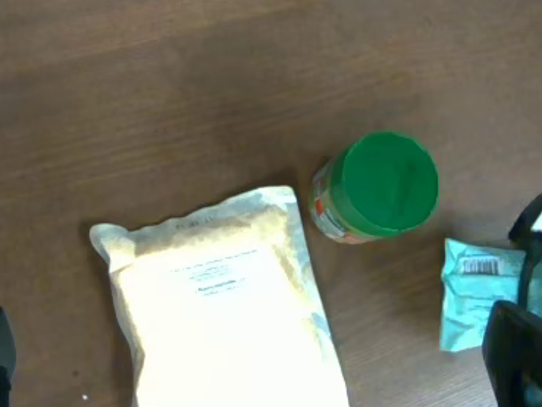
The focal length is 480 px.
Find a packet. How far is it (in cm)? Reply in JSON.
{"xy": [216, 296], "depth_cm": 32.5}
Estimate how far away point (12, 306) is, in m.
0.324
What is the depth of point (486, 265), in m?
0.363
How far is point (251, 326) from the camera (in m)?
0.326
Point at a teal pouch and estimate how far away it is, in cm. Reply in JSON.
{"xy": [481, 269], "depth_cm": 36.2}
